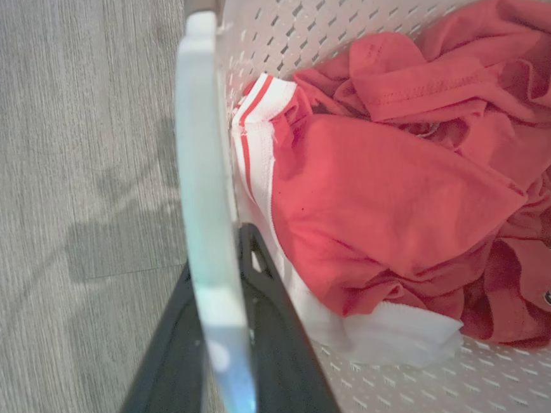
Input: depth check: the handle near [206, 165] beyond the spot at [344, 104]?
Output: no
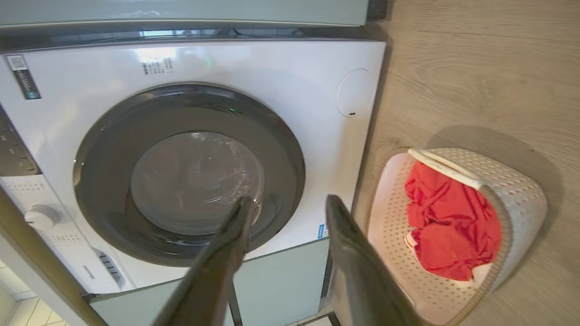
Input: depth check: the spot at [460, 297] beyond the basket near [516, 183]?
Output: yes
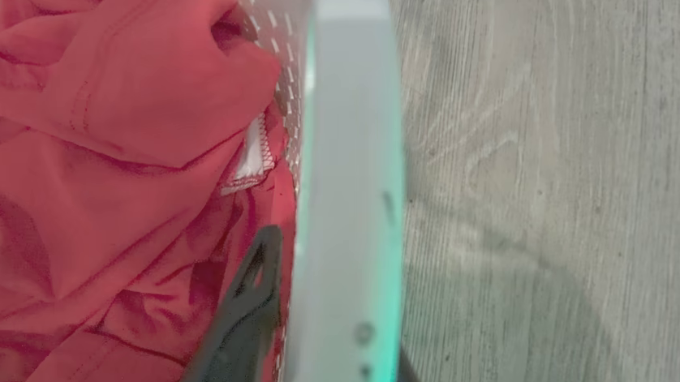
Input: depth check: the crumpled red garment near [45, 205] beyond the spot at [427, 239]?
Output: no
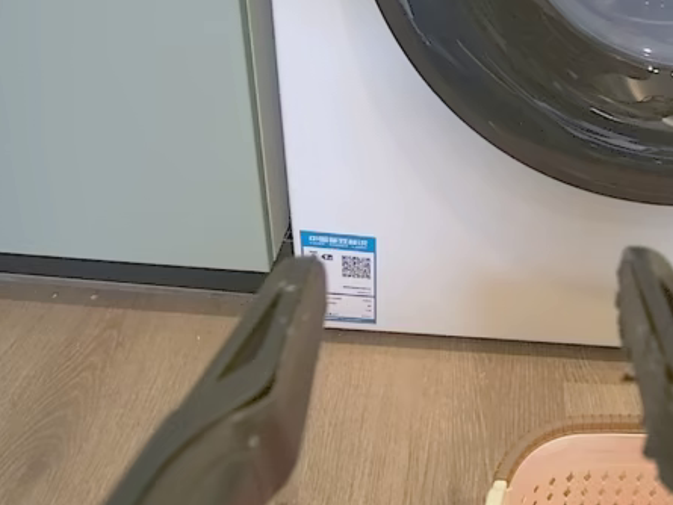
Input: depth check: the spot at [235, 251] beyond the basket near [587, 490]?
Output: yes
